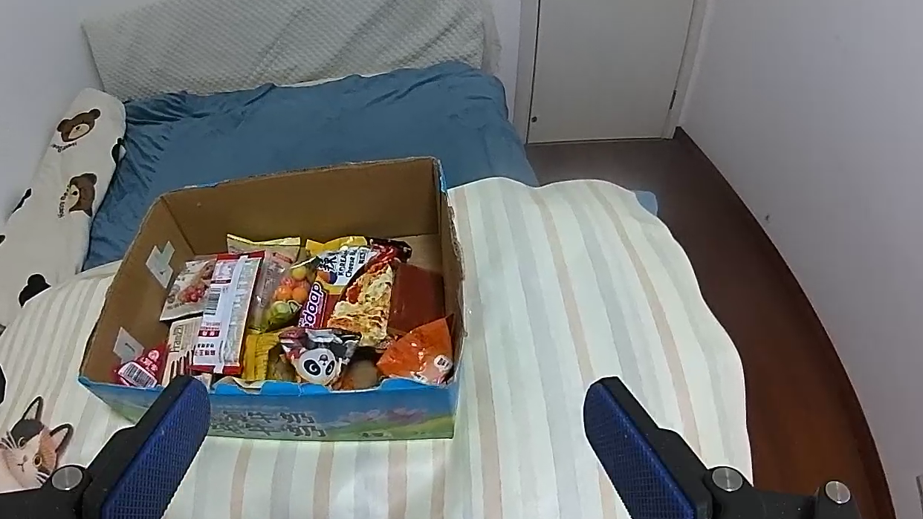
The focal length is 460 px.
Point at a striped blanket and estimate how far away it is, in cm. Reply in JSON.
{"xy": [582, 289], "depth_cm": 46.6}
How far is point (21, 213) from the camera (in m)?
1.110
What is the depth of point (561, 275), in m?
0.484
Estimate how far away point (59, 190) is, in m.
1.224
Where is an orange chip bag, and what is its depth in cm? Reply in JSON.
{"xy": [420, 356], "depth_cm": 38.3}
